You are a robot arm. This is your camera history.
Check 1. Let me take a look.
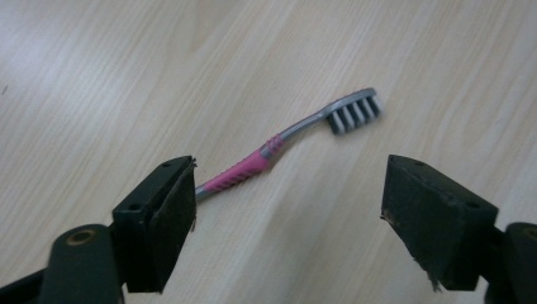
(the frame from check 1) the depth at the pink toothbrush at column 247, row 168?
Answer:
0.154 m
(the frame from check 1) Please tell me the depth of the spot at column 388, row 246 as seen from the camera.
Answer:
0.134 m
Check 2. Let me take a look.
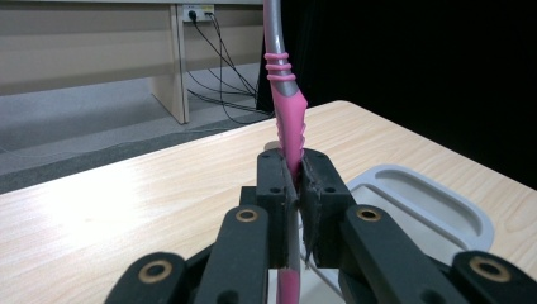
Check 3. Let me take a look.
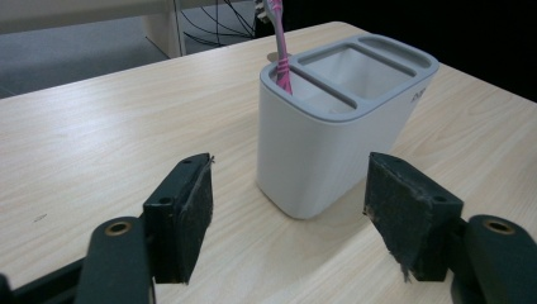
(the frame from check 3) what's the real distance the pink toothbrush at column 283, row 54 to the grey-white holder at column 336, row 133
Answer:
0.068 m
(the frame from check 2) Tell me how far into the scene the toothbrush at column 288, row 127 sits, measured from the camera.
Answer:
0.097 m
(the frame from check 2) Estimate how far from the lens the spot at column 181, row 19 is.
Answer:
1.355 m
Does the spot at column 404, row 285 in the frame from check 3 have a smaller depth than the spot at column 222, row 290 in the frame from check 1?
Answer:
nope
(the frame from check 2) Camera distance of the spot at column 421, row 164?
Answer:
0.418 m
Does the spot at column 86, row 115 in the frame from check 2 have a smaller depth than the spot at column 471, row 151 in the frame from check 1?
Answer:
nope
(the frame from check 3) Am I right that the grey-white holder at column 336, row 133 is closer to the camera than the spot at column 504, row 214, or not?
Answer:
yep
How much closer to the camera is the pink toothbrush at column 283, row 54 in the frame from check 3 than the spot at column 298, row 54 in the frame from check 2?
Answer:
1.127 m
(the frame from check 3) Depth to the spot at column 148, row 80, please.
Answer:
0.376 m
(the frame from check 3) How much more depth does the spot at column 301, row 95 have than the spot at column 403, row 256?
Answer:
0.134 m
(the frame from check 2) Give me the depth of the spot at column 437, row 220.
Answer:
0.161 m
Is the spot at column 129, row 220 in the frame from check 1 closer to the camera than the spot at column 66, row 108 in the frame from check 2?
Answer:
yep
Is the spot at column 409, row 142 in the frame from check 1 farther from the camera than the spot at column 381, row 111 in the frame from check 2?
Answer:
nope
